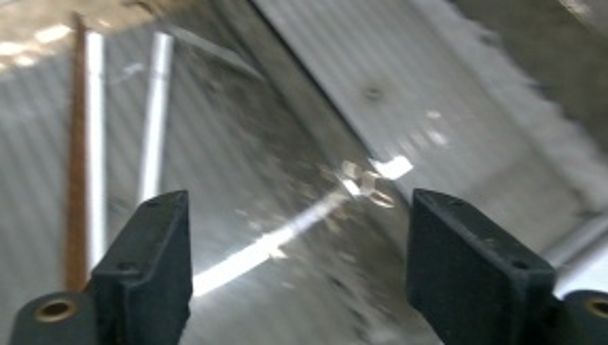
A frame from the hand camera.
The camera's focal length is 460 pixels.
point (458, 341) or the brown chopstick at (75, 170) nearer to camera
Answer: point (458, 341)
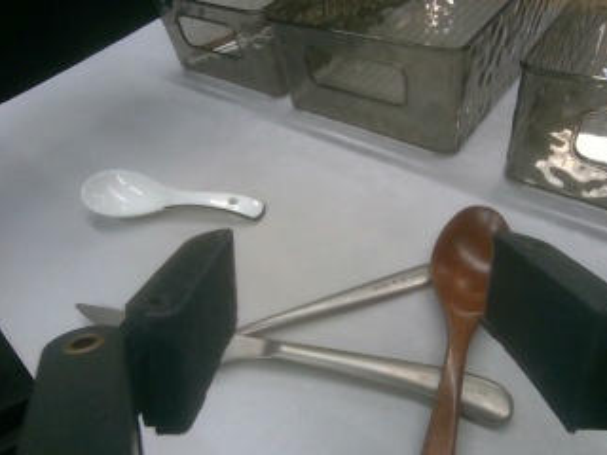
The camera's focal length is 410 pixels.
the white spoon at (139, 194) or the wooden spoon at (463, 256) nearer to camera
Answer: the wooden spoon
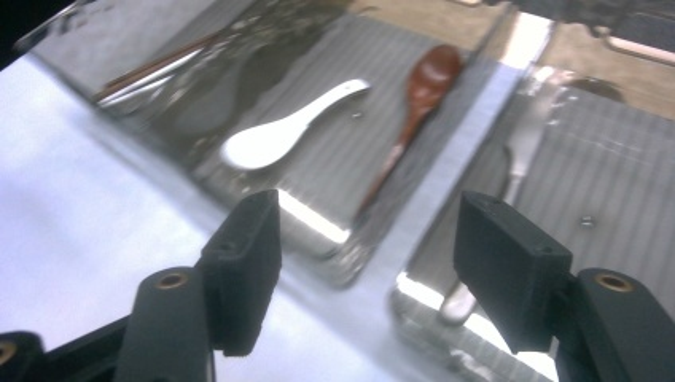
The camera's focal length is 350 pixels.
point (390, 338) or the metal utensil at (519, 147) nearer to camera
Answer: point (390, 338)
